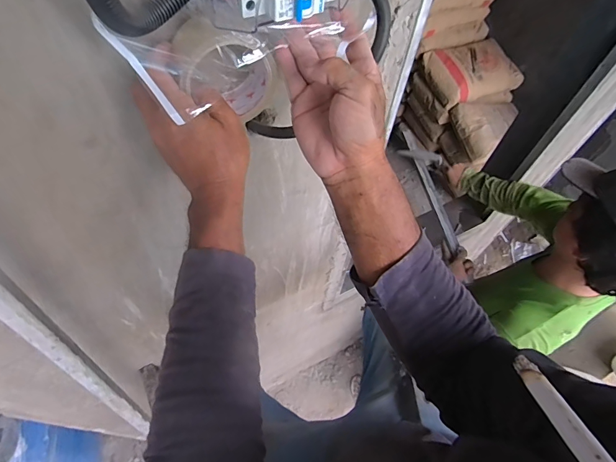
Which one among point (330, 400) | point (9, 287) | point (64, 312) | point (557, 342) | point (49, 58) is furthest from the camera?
point (330, 400)

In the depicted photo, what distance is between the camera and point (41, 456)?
1135mm

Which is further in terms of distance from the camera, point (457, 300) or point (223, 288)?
point (457, 300)

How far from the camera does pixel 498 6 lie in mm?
2250

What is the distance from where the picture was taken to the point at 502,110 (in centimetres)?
227.9

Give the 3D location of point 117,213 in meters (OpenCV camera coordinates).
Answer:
(-0.256, -0.024, 0.502)

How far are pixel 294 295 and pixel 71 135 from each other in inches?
32.27

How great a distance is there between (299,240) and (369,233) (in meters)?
0.480

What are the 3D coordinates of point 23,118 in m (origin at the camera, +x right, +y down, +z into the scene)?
(-0.267, -0.105, 0.348)

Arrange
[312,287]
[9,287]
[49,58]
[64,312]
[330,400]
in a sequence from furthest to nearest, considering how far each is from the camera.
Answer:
[330,400], [312,287], [64,312], [9,287], [49,58]

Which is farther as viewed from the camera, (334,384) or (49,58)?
(334,384)

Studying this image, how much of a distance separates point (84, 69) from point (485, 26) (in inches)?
102.94

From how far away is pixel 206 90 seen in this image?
34.7cm

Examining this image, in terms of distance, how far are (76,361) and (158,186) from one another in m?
0.269

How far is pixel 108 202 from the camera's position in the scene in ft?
1.568

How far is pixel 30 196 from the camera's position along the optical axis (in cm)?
41.3

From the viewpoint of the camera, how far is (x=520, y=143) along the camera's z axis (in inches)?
50.80

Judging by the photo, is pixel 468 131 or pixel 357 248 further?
pixel 468 131

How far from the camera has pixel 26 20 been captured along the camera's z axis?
28.9 cm

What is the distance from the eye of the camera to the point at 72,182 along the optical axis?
428 millimetres

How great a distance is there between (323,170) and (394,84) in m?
0.299

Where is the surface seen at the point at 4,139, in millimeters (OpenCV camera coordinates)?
(-289, -87, 354)

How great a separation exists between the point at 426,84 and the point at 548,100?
123.7 cm
